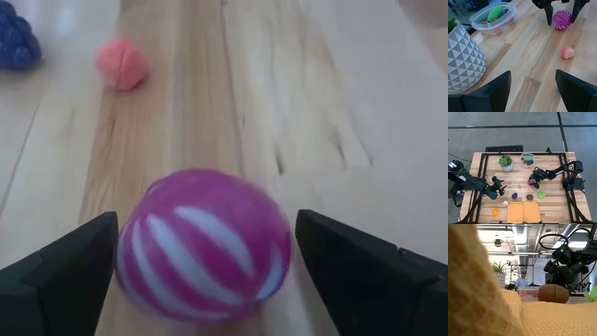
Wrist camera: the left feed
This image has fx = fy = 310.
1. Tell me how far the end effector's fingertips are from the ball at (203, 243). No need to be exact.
around 1 in
